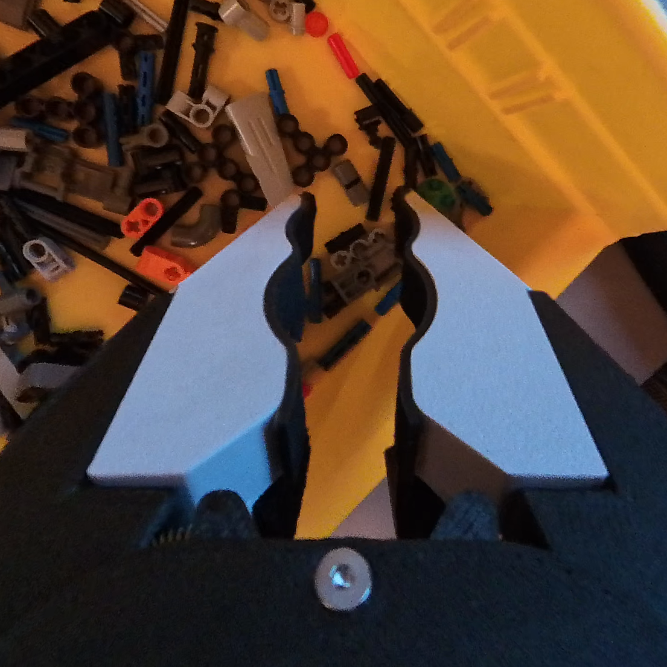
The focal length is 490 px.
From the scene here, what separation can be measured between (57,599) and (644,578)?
6.2 cm

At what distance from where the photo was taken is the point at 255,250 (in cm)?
10.6

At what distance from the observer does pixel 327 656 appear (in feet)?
0.170

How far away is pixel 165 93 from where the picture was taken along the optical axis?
0.496ft

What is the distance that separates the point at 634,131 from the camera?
0.096 m

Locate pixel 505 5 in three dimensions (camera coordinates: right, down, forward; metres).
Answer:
(0.037, -0.071, 0.091)

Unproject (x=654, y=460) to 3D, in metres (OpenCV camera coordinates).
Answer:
(0.043, 0.016, 0.067)

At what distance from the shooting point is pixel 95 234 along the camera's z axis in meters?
0.163

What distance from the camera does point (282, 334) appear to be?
0.091m

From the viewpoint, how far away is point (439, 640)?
5.2 cm

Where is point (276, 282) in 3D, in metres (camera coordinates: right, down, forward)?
(-0.011, -0.012, 0.098)

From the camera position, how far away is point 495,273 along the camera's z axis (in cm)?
9.7

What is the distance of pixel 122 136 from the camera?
0.502 ft
